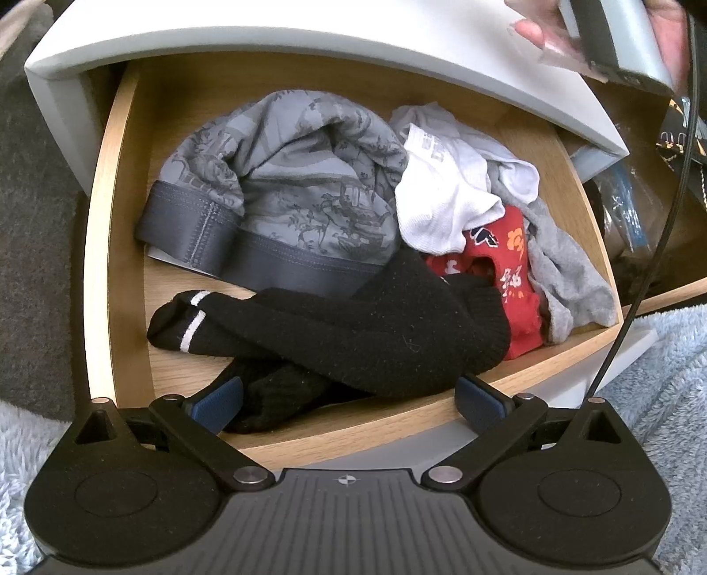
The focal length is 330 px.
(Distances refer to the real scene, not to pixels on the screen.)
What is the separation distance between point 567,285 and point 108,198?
307 millimetres

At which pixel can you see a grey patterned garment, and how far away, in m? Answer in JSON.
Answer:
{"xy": [301, 185], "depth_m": 0.158}

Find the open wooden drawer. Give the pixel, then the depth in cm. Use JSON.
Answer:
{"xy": [114, 221], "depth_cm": 12.2}

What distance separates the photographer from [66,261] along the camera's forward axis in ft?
0.73

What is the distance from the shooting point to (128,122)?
12.8 cm

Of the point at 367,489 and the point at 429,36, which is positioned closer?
the point at 367,489

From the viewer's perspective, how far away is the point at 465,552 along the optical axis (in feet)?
0.14

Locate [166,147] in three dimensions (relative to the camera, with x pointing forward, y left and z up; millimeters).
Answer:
(189, 125, 112)

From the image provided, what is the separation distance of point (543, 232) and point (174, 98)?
0.31 m

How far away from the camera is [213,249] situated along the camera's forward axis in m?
0.16

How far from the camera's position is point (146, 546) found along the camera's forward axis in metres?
0.04

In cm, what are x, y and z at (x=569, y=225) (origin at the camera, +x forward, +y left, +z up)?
(27.7, -21.4, 8.5)

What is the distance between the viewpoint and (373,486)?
0.06m

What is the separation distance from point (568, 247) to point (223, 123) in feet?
0.86

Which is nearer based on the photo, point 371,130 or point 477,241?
point 371,130

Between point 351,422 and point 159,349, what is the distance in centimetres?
11.6

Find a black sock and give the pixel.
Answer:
[353,327]

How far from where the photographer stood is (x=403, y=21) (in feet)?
0.41

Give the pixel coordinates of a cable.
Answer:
(673,215)

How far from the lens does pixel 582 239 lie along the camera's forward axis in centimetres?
26.6
